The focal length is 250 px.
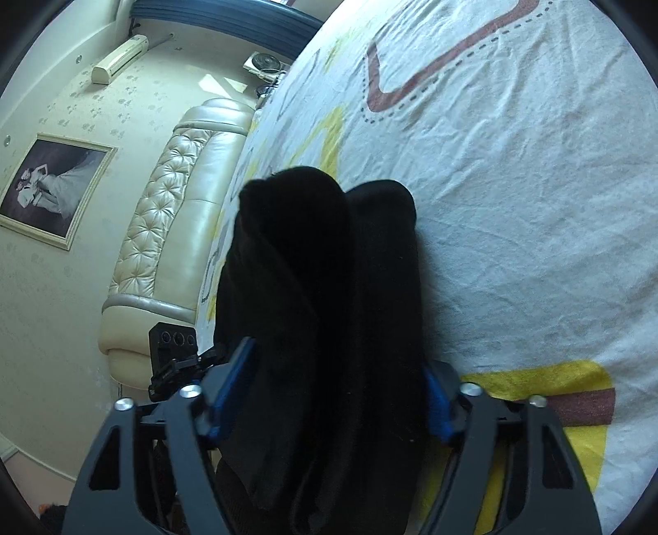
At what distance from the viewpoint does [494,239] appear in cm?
8.1

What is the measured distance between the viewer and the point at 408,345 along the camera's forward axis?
9.2cm

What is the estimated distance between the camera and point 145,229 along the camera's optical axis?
1069 millimetres

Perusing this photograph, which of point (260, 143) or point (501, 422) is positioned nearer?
point (501, 422)

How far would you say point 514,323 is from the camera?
68 mm

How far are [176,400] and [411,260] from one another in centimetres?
10.4

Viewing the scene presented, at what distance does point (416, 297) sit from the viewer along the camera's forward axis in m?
0.098

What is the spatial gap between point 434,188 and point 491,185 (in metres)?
0.033

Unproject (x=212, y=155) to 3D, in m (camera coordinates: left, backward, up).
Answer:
(0.730, -1.297, 0.745)

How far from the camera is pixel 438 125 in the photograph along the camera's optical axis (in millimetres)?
114

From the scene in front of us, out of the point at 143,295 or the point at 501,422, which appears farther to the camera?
the point at 143,295

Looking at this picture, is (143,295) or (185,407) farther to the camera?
(143,295)

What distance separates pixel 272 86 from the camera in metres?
1.461

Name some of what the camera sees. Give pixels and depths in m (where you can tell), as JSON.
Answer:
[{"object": "cream padded headboard", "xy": [165, 231], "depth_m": 1.112}, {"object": "pants", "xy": [325, 264]}]

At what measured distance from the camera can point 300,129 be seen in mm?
360

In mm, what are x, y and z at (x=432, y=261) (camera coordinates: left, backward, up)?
(-45, -107, 7)

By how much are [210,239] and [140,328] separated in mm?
576

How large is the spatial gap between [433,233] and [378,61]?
22.0 centimetres
